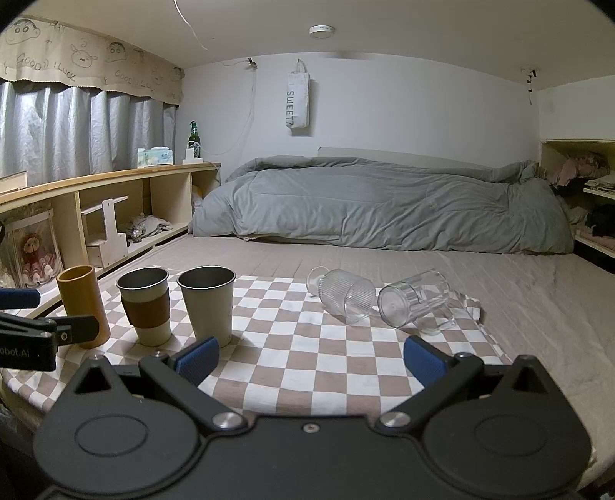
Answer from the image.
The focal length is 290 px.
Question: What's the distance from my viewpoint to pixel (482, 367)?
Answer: 77 millimetres.

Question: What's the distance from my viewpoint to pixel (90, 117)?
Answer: 805 millimetres.

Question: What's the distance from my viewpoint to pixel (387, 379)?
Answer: 336 millimetres.

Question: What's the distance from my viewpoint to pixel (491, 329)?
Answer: 563 millimetres.

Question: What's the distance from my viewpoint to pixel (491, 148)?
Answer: 1324 millimetres.

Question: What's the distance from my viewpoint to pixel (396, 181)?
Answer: 1278 millimetres.

